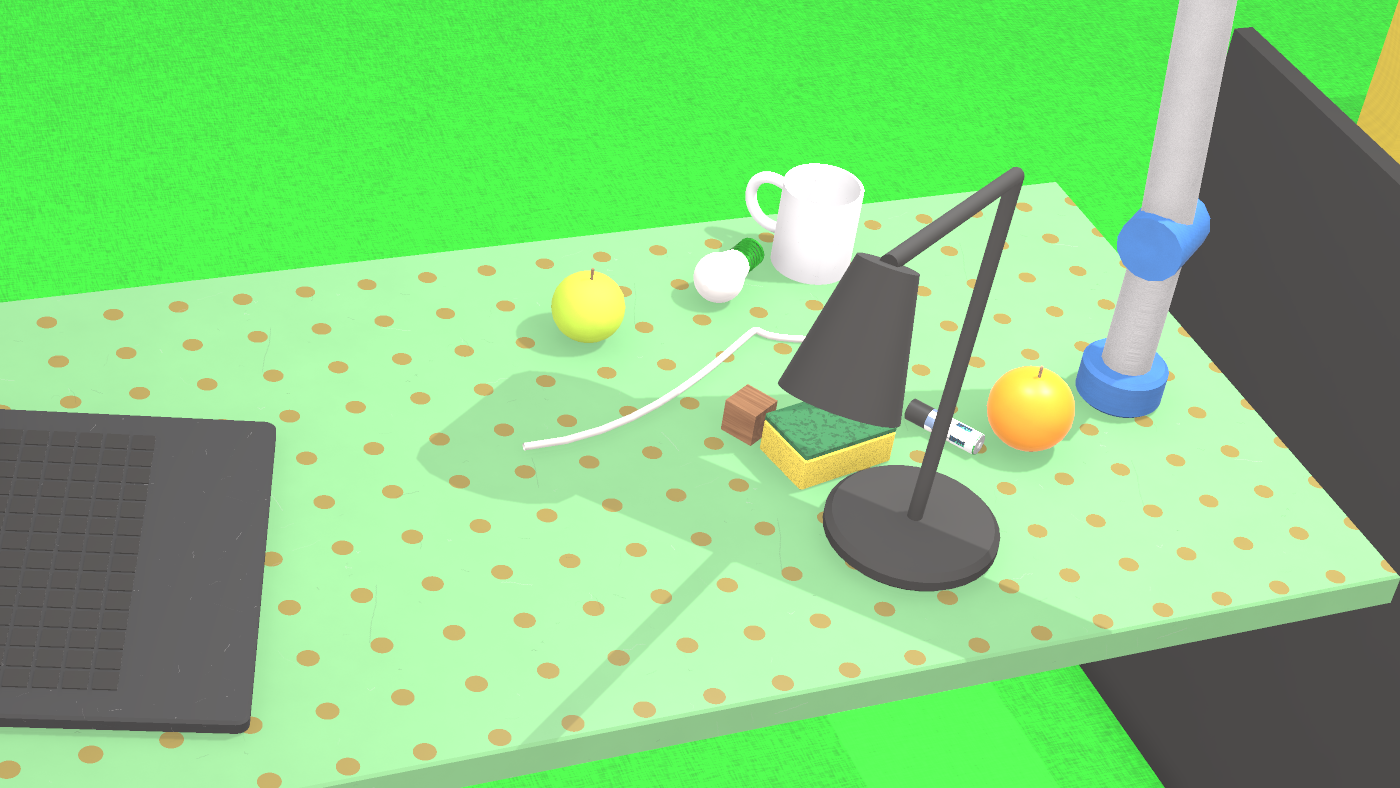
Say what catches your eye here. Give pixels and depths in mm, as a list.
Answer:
- bulb (727, 270): 1999 mm

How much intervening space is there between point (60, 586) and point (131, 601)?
0.050 metres

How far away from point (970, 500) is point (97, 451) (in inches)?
25.57

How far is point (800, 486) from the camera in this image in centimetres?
184.0

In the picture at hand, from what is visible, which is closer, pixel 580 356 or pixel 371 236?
pixel 580 356

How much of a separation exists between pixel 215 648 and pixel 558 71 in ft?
6.650

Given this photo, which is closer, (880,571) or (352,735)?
(352,735)

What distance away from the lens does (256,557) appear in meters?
1.690

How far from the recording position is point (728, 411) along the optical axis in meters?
1.877

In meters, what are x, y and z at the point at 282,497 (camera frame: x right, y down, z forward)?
(-0.305, 0.076, 1.761)

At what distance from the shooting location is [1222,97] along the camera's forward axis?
226.5 cm

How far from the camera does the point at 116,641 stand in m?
1.606

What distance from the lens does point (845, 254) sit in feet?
6.762

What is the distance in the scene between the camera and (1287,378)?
7.311ft

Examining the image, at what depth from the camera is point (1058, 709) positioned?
259.8 centimetres

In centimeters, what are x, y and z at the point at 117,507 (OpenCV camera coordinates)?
(-41.3, 8.1, 171.2)

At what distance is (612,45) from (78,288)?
3.232 feet

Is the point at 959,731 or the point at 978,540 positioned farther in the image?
the point at 959,731
